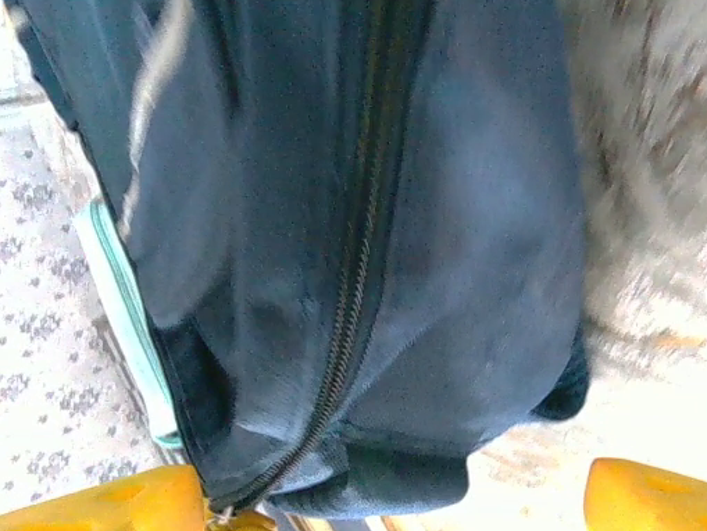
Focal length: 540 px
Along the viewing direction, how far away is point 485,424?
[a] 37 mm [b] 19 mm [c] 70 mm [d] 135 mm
d
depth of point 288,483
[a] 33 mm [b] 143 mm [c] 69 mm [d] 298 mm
b
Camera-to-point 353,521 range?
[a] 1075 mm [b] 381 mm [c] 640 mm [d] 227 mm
b
